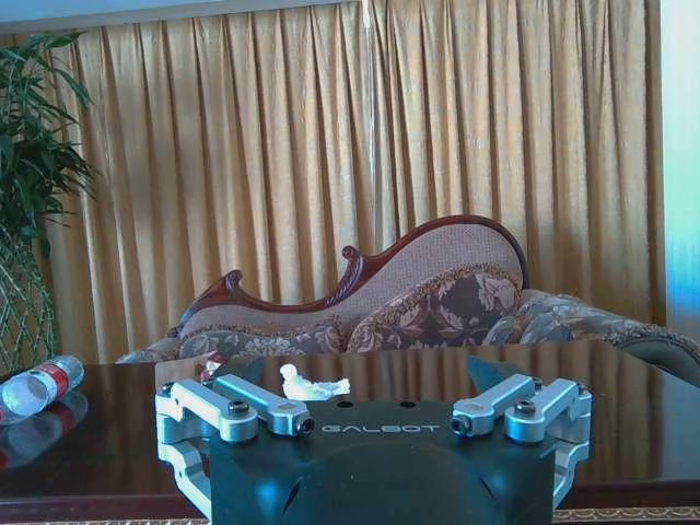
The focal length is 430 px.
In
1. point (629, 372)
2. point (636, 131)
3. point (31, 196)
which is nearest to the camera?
point (629, 372)

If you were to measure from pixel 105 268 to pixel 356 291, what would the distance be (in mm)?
1648

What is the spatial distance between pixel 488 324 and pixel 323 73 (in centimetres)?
170.7

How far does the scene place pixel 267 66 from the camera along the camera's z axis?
2487 mm

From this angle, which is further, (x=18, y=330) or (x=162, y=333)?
(x=162, y=333)

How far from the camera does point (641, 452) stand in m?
0.433

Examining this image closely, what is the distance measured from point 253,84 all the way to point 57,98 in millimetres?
1186

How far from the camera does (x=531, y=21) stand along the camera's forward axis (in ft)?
7.966

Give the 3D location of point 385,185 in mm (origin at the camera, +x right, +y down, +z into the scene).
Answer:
(232, -463, 2498)

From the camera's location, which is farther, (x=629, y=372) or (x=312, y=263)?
(x=312, y=263)

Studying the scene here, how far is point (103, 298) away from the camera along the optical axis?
263.0 centimetres

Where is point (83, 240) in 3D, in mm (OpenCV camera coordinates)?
(-1612, -152, 2611)

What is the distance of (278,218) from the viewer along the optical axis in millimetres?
2547

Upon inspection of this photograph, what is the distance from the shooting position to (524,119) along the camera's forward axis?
2467mm

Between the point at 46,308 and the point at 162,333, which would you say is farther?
the point at 162,333

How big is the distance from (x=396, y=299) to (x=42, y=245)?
5.851 feet

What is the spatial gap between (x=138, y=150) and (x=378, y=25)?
1.600 metres

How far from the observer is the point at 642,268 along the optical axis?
246.3cm

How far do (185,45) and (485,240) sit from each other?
204.5 cm

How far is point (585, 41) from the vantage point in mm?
2421

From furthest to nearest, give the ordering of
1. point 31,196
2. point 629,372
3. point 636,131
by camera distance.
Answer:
point 636,131, point 31,196, point 629,372

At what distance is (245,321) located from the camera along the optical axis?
6.423 feet

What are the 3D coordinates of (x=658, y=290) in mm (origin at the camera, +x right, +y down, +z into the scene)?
(1807, 148, 2448)
